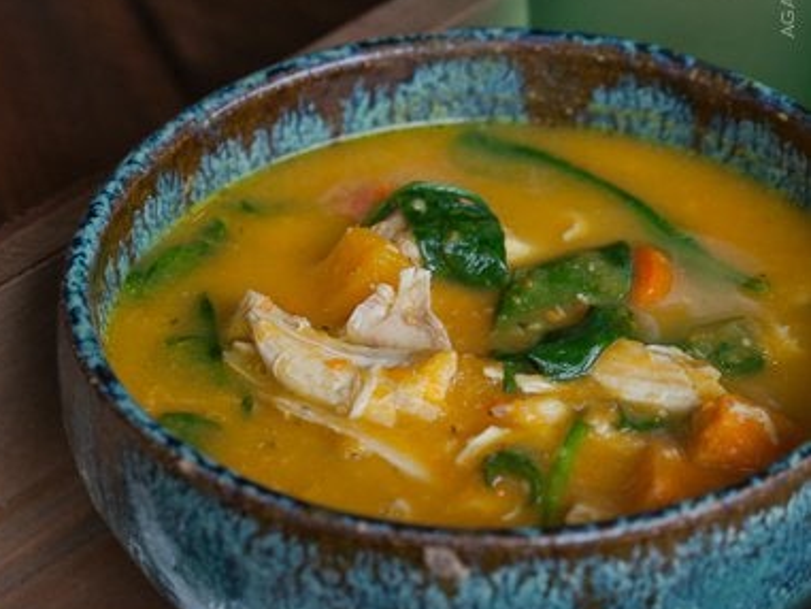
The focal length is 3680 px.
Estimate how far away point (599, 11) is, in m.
0.788
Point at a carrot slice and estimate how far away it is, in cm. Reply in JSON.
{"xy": [735, 435], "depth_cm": 64.8}
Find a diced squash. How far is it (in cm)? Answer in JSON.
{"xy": [354, 273], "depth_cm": 69.1}
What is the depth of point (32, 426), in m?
0.723
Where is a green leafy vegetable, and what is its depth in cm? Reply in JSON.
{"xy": [633, 203], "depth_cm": 72.2}
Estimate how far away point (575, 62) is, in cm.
73.4
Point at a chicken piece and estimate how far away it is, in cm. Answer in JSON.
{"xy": [345, 367], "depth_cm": 66.1}
